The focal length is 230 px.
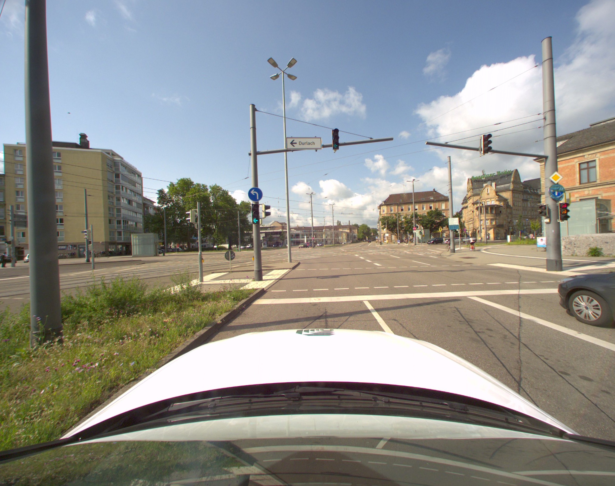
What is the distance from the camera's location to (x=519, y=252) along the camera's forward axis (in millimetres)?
19391

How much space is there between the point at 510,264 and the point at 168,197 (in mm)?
75255

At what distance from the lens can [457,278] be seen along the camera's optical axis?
30.7 ft

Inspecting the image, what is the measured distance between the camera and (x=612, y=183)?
79.5ft

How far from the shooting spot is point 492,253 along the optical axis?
20481 millimetres

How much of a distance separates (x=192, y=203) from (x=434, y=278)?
59.7m

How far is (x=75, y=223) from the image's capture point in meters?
48.2

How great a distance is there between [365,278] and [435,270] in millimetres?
4947

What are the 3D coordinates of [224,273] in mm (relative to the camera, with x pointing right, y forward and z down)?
(-4814, 12748, 1749)

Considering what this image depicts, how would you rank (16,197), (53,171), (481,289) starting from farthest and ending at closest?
(16,197) → (481,289) → (53,171)

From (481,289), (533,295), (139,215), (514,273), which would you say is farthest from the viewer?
(139,215)

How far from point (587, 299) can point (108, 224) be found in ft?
237

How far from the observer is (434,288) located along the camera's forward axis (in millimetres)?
7352

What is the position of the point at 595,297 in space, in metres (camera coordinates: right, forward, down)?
(5.00, 4.06, 0.98)

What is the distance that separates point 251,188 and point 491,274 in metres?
11.2

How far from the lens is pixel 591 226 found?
19.8 m

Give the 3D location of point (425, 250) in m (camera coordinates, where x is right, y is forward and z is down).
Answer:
(15.02, 30.48, 1.17)

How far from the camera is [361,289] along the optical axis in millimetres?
7408

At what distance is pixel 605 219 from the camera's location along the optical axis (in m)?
20.1

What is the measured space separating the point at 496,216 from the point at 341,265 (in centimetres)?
8988

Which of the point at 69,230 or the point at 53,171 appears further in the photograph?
the point at 69,230

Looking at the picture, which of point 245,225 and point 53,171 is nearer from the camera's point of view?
point 53,171
